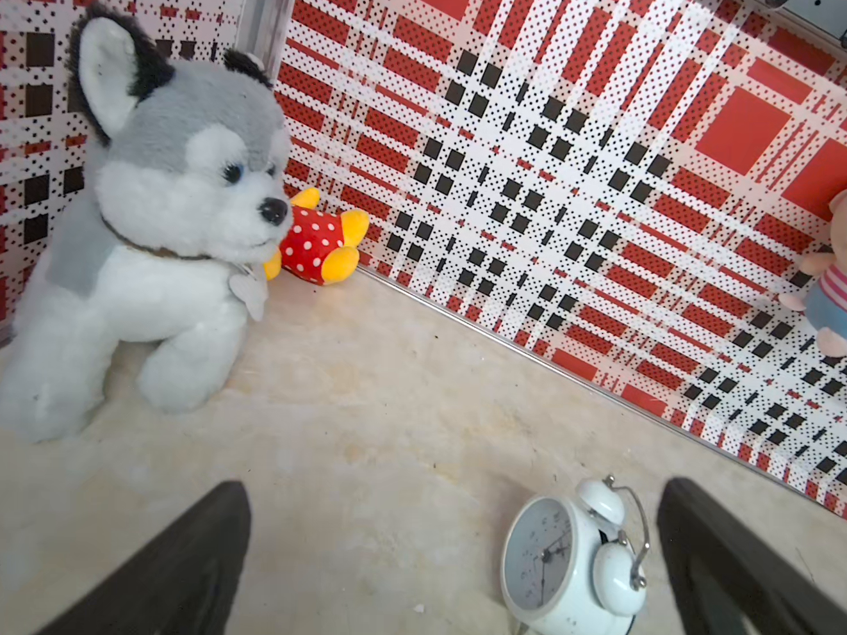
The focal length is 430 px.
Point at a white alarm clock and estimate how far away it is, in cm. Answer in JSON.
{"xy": [571, 567], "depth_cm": 25.8}
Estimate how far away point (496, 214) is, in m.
0.568
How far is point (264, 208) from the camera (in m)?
0.260
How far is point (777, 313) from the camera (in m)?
0.565
